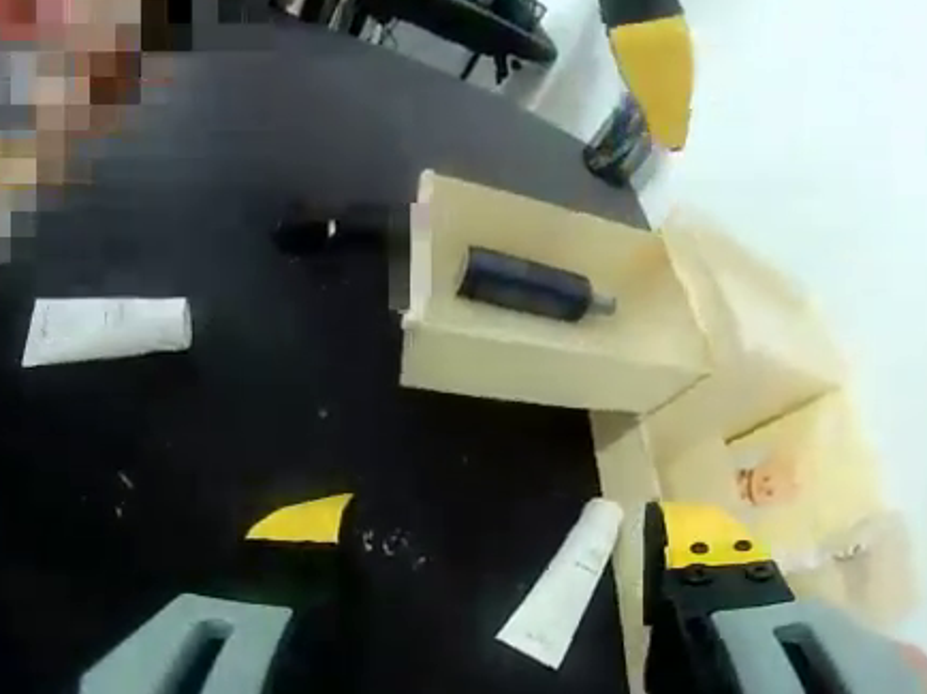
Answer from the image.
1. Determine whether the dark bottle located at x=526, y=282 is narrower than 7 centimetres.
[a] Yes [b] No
[a] Yes
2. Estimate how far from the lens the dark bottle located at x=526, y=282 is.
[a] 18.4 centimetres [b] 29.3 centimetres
[b] 29.3 centimetres
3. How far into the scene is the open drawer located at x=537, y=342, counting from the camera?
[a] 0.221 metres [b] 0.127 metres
[a] 0.221 metres
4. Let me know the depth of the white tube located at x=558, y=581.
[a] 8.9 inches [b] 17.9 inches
[a] 8.9 inches
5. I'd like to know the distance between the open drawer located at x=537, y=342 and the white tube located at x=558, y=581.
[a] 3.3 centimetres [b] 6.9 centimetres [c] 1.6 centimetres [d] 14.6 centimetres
[d] 14.6 centimetres
